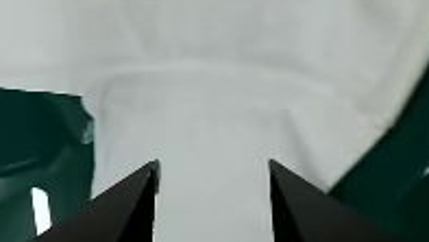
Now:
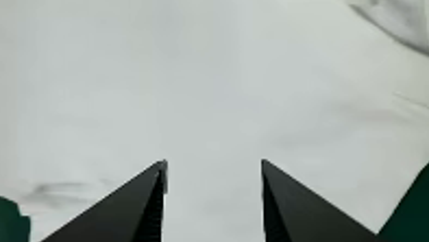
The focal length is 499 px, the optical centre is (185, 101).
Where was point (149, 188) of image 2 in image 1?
on the gripper
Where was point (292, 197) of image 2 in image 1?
on the gripper
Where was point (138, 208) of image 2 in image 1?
on the gripper
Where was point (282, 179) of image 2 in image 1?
on the gripper
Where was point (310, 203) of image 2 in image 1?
on the gripper
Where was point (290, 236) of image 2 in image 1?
on the gripper
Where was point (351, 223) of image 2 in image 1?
on the gripper
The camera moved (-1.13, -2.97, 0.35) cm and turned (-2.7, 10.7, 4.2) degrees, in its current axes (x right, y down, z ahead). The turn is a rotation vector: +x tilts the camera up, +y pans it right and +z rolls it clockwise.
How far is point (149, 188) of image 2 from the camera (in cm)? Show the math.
In image 1: it moves with the camera, so can't triangulate
Depth ≈ 14.1 cm
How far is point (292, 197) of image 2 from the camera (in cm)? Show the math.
In image 1: it moves with the camera, so can't triangulate
Depth ≈ 14.0 cm
